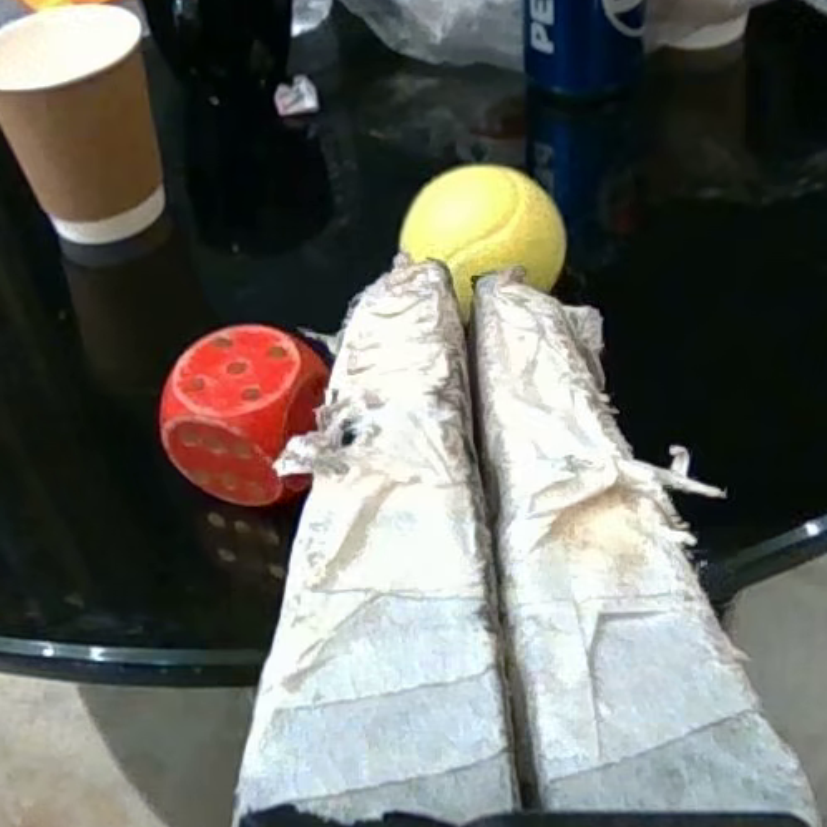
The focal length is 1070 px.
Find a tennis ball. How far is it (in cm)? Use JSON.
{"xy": [484, 231], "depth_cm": 41.2}
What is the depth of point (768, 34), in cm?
60.8
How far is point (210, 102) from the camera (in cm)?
61.8
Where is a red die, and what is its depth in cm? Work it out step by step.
Position in the image: (238, 411)
Endpoints: (221, 501), (256, 325)
Apparent size = √((256 - 221)² + (501 - 325)²) = 179 px
Actual size ≈ 6.5 cm
Distance from the camera = focal length × actual size / apparent size = 1070 × 6.5 / 179 = 38.9 cm
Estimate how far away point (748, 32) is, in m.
0.61
